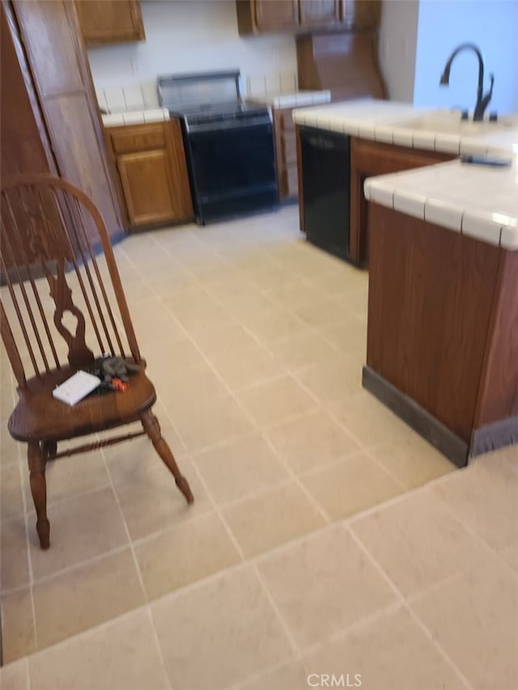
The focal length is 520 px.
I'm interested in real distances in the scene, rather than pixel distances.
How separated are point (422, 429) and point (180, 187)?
2.99 meters

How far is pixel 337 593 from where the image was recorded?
1.35 metres

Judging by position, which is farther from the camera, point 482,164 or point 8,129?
point 8,129

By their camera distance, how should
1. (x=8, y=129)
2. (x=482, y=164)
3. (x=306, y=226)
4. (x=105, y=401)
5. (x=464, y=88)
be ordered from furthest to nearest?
(x=464, y=88)
(x=306, y=226)
(x=8, y=129)
(x=482, y=164)
(x=105, y=401)

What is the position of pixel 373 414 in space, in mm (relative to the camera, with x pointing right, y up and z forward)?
(445, -271, 2018)

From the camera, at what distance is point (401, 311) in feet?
5.96

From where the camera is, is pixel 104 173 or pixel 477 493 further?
pixel 104 173

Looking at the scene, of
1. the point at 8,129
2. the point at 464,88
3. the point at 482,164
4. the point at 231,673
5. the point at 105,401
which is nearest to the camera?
the point at 231,673

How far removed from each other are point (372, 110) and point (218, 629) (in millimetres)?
2894

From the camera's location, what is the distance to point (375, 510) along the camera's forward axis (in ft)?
5.17

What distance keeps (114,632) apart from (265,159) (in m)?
3.63

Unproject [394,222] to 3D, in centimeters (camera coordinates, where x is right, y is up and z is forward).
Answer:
(45, 41, 174)

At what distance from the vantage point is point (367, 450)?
6.05 ft

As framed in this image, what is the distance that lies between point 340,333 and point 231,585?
1.47 meters

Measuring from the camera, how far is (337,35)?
4402 millimetres

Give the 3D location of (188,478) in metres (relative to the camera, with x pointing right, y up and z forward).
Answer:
(-0.24, -0.46, 1.79)

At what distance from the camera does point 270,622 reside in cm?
129

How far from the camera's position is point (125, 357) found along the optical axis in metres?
1.69

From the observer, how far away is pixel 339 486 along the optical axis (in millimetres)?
1701

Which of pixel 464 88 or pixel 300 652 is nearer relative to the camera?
pixel 300 652

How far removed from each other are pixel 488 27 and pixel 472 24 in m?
0.19

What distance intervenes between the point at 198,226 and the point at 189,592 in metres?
3.31

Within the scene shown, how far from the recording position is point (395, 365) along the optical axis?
6.36 ft
